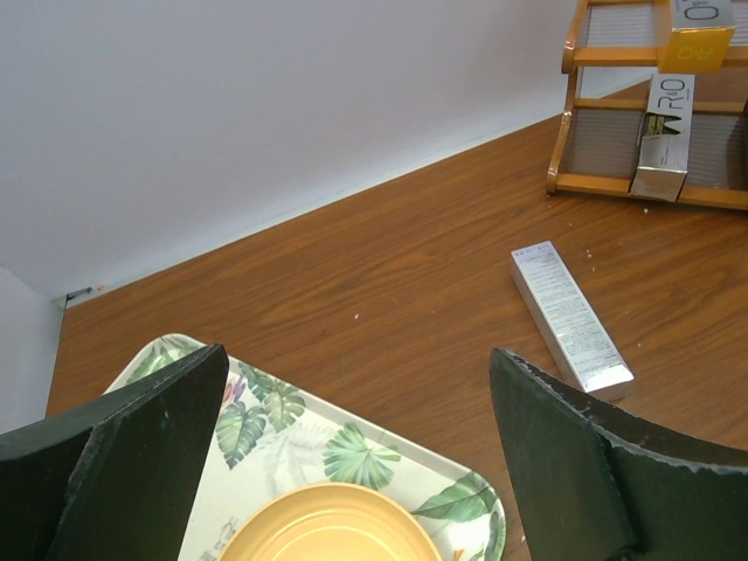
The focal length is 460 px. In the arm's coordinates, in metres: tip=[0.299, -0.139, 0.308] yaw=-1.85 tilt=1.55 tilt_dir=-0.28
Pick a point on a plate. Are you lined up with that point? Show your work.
Plate: at (325, 520)
Where the gripper would land, going straight down: (451, 540)
Error right in the image ≈ -0.102 m
Error up in the image ≈ 0.018 m
Image right, in the arm's axes = (cos(yaw), sin(yaw)) = (cos(-1.85), sin(-1.85)) = (-0.276, -0.961)
Image up, in the arm's axes = (-sin(yaw), cos(yaw)) = (0.961, -0.276)
Move = error right * image right + error up * image up = -0.102 * (-0.276, -0.961) + 0.018 * (0.961, -0.276) = (0.045, 0.093) m
New position = tip + move = (0.299, -0.139) + (0.045, 0.093) = (0.344, -0.046) m
Distance to move = sqrt(0.045^2 + 0.093^2) = 0.103 m
Lined up (within 0.02 m)? 0.103 >= 0.02, so no
